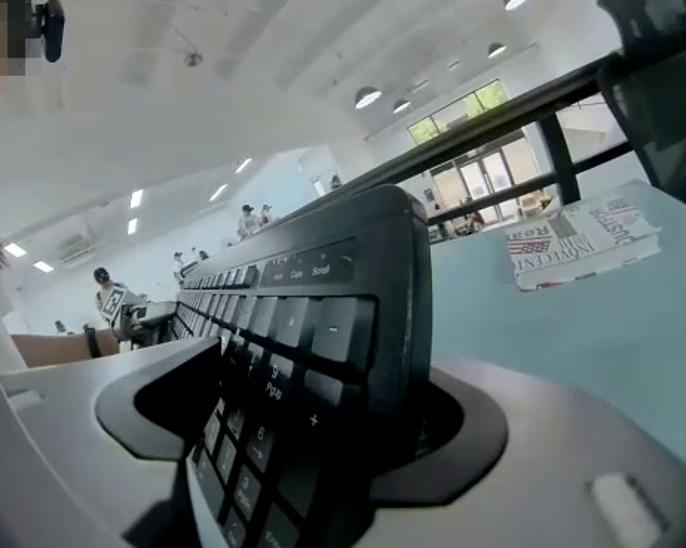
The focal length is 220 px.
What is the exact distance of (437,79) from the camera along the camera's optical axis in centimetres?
441.0

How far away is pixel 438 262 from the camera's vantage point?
54.6 cm

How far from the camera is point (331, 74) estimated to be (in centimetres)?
346.9

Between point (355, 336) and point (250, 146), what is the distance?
4.110 meters

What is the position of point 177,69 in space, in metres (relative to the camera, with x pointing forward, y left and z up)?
(1.576, 1.992, 2.557)

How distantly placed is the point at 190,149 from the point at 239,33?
1820 mm

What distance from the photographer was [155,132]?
74.43 inches

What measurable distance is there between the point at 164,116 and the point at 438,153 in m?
3.445

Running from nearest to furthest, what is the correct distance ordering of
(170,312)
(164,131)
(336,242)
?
1. (336,242)
2. (170,312)
3. (164,131)

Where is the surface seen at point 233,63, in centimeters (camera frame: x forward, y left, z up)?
(213.1, 148.0, 309.3)

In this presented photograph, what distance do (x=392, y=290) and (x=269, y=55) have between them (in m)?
4.234

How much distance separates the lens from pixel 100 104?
3.814 feet

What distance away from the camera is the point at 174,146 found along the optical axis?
214.5cm

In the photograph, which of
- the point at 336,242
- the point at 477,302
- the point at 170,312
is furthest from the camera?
the point at 477,302

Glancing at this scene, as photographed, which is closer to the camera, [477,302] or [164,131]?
[477,302]

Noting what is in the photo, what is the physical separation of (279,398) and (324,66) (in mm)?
4995

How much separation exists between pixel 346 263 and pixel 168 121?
3621 millimetres

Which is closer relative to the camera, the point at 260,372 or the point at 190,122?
the point at 260,372

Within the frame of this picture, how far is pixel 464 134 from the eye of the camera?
525 millimetres

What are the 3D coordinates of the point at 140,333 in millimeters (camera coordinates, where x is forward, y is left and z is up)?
(293, 339, -122)

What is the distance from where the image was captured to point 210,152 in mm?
2607

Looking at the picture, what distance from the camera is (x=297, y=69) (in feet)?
9.614

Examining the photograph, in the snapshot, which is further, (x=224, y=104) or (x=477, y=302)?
(x=224, y=104)
